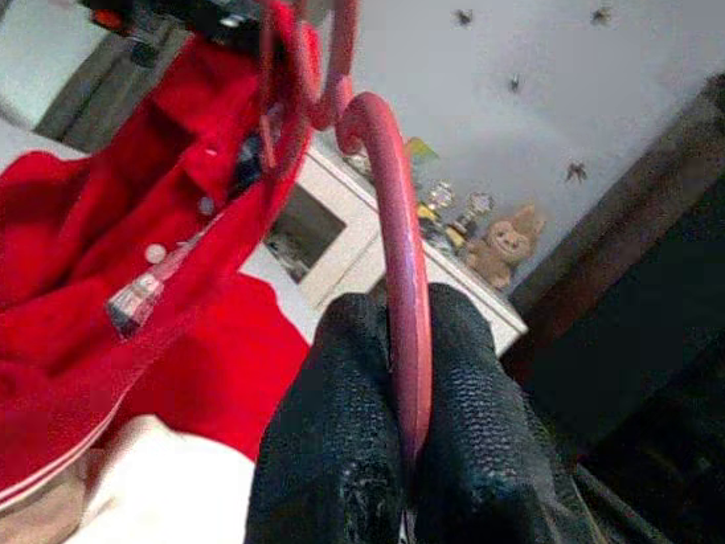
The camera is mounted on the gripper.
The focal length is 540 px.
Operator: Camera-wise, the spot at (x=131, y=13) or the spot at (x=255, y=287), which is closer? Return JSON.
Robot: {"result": "spot at (x=131, y=13)"}
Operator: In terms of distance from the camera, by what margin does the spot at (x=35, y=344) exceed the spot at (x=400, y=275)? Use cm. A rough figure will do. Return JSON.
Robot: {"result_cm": 25}
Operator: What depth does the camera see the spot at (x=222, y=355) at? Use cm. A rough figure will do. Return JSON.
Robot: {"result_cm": 56}
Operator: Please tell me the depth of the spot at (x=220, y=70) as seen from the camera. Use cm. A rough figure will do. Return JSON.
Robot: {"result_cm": 35}
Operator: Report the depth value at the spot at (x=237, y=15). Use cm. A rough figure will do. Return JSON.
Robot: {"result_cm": 32}
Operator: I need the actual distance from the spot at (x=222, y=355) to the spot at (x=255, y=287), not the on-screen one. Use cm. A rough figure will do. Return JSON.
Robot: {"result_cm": 22}
